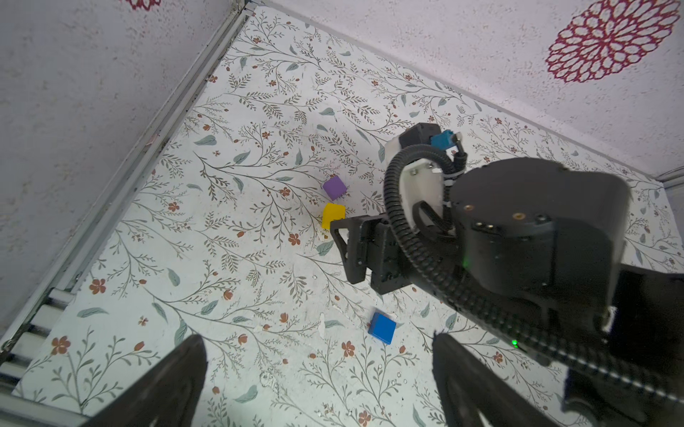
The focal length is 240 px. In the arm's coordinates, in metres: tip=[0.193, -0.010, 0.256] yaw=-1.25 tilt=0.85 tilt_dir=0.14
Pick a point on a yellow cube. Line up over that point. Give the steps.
Yellow cube: pixel (333, 211)
Where the gripper would land: (283, 321)
Gap right in the image ≈ 0.067 m
Gap up in the image ≈ 0.145 m
Image right, in the arm's axes = (cos(yaw), sin(yaw)) = (cos(-1.25), sin(-1.25)) = (0.315, -0.949)
Image up, in the arm's axes = (-sin(yaw), cos(yaw)) = (0.949, 0.315)
Move = gap right × image right + gap up × image up = 0.067 × (0.315, -0.949) + 0.145 × (0.949, 0.315) = (0.159, -0.018) m
New position = tip + move = (0.193, -0.010) + (0.159, -0.018) = (0.352, -0.028) m
Length of the move = √(0.159² + (-0.018)²) = 0.160 m
Lined up before the move (within 0.02 m)? 0.160 ≥ 0.02, so no
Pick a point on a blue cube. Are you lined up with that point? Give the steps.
Blue cube: pixel (383, 326)
Where the gripper would land: (283, 321)
Gap right in the image ≈ 0.140 m
Gap up in the image ≈ -0.010 m
Image right, in the arm's axes = (cos(yaw), sin(yaw)) = (cos(-1.25), sin(-1.25)) = (0.315, -0.949)
Image up, in the arm's axes = (-sin(yaw), cos(yaw)) = (0.949, 0.315)
Move = gap right × image right + gap up × image up = 0.140 × (0.315, -0.949) + (-0.010) × (0.949, 0.315) = (0.035, -0.136) m
New position = tip + move = (0.193, -0.010) + (0.035, -0.136) = (0.228, -0.146) m
Length of the move = √(0.035² + (-0.136)²) = 0.140 m
Lined up (within 0.02 m)? 0.140 ≥ 0.02, so no
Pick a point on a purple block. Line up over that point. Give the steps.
Purple block: pixel (336, 189)
Where the gripper would land: (283, 321)
Gap right in the image ≈ 0.077 m
Gap up in the image ≈ 0.188 m
Image right, in the arm's axes = (cos(yaw), sin(yaw)) = (cos(-1.25), sin(-1.25)) = (0.315, -0.949)
Image up, in the arm's axes = (-sin(yaw), cos(yaw)) = (0.949, 0.315)
Move = gap right × image right + gap up × image up = 0.077 × (0.315, -0.949) + 0.188 × (0.949, 0.315) = (0.203, -0.014) m
New position = tip + move = (0.193, -0.010) + (0.203, -0.014) = (0.396, -0.024) m
Length of the move = √(0.203² + (-0.014)²) = 0.203 m
Lined up before the move (within 0.02 m)? 0.203 ≥ 0.02, so no
